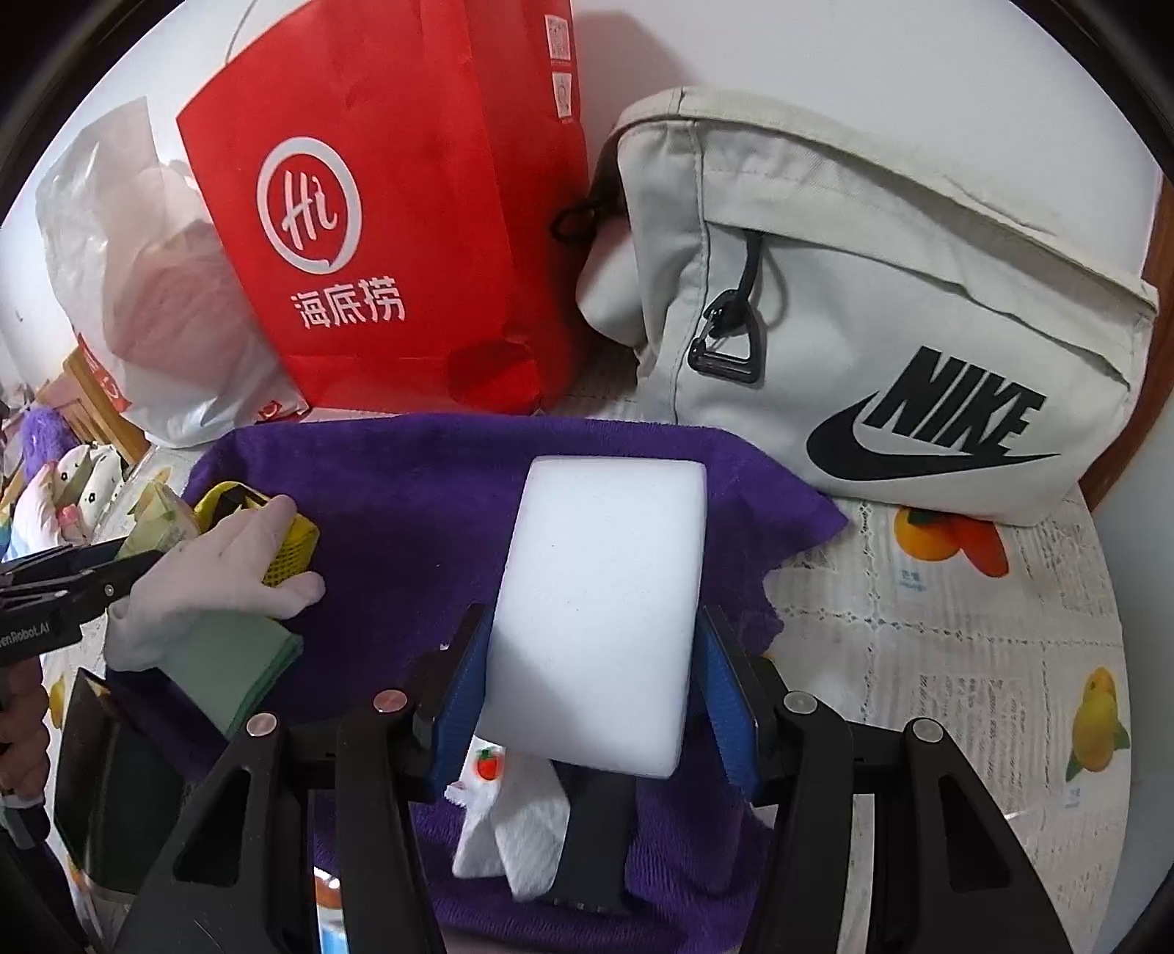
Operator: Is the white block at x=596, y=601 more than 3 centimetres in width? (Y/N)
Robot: Y
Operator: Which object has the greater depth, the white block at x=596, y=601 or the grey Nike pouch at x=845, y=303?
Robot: grey Nike pouch
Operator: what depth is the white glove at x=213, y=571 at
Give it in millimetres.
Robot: 140
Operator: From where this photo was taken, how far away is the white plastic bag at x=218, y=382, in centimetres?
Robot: 25.6
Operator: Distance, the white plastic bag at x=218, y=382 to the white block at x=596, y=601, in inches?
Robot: 14.0
